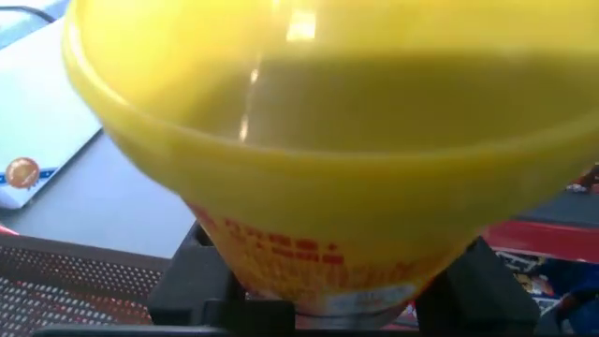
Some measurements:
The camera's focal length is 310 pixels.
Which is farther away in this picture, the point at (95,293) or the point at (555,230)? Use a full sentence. Of the point at (95,293) and the point at (555,230), the more distant from the viewpoint is the point at (95,293).
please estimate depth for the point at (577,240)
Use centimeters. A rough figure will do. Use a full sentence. The camera sees the point at (577,240) at a depth of 37cm.
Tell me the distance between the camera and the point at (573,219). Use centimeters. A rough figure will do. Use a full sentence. From the viewpoint of this photo, the point at (573,219) is 37cm away.
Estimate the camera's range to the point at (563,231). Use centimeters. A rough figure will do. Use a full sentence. The distance from the camera to the point at (563,231) is 37cm.
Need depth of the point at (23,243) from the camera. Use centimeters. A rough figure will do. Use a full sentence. The camera sees the point at (23,243) at a depth of 41cm.
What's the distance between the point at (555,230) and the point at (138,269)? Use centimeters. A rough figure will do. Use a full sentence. The distance separating the point at (555,230) and the point at (138,269) is roughly 52cm.
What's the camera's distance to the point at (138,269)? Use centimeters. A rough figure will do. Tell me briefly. The camera is separated from the point at (138,269) by 39cm.
